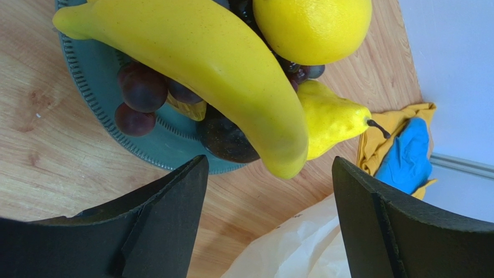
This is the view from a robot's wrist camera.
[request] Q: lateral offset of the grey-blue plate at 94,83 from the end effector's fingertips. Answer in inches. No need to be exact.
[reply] About 4in left, I think.
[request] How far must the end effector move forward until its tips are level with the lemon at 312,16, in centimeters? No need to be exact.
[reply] The lemon at 312,16: 6cm.
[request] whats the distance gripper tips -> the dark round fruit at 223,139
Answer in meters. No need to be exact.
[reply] Close to 0.05m.
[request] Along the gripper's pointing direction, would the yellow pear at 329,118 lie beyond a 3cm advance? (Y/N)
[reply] Y.
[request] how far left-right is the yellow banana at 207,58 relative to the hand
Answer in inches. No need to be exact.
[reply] That's 1in left.
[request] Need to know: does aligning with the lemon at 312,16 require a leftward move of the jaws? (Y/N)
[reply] N.
